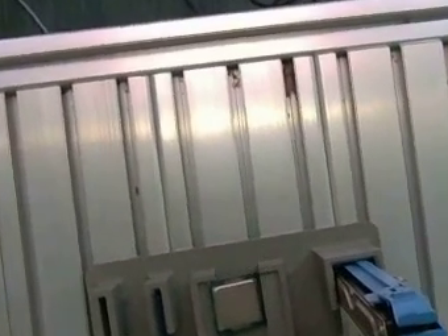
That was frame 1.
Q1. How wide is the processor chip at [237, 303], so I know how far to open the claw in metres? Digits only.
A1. 0.032

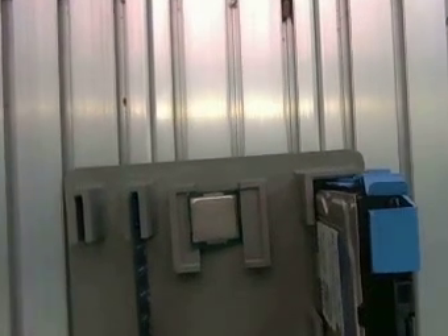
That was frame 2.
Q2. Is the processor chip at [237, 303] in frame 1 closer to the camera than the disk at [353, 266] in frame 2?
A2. no

